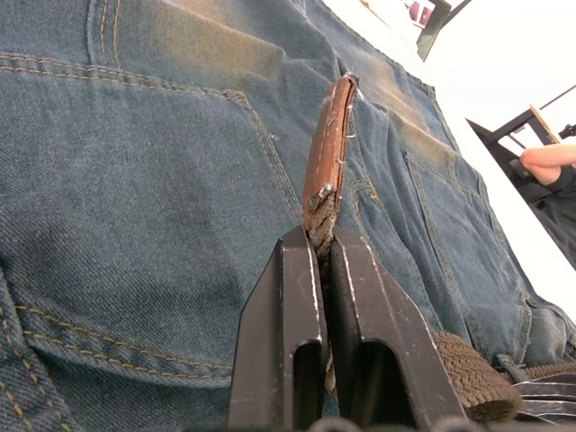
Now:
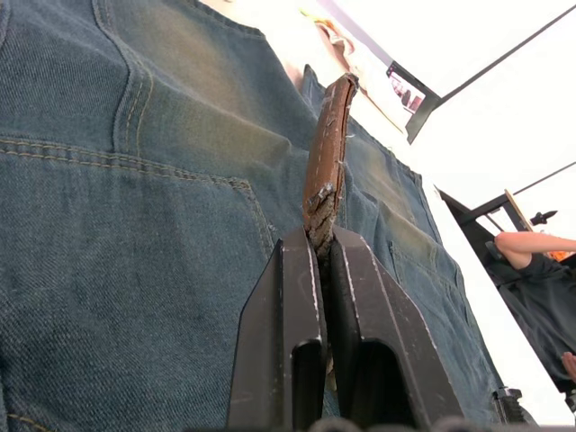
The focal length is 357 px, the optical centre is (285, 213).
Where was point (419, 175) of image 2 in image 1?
[432, 87]
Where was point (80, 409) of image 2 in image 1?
[91, 304]
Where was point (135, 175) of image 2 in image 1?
[117, 86]
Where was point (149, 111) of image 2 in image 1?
[124, 21]
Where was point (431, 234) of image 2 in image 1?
[448, 144]
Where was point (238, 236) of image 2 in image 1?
[237, 145]
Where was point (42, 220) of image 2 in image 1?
[23, 131]
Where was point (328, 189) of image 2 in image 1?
moved
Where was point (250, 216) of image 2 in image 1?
[249, 126]
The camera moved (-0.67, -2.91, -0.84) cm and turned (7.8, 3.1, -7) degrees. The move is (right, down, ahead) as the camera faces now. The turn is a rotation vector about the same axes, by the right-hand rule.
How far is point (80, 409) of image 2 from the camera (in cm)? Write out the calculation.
Same point in image 1: (91, 304)
Lens distortion: small
With the camera's turn undone = (91, 304) rotated by (-7.8, -3.1, 7) degrees = (43, 334)
Shift in y = 334 - 409 = -75 px
Pixels from centre = 334 - 213 = 121 px
Depth = (focal length · move down - pixels from centre · move ahead) / shift = (357 · (-2.91) - 121 · (-0.84)) / (-75) = (-1038.87 - (-101.64)) / (-75) = -937.23 / (-75) = 12.5 cm
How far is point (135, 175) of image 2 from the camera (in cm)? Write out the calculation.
Same point in image 1: (117, 86)
Lens distortion: small
With the camera's turn undone = (117, 86) rotated by (-7.8, -3.1, 7) degrees = (114, 116)
Shift in y = 116 - 175 = -59 px
Pixels from centre = 116 - 213 = -97 px
Depth = (focal length · move down - pixels from centre · move ahead) / shift = (357 · (-2.91) - (-97) · (-0.84)) / (-59) = (-1038.87 - 81.48) / (-59) = -1120.35 / (-59) = 19.0 cm
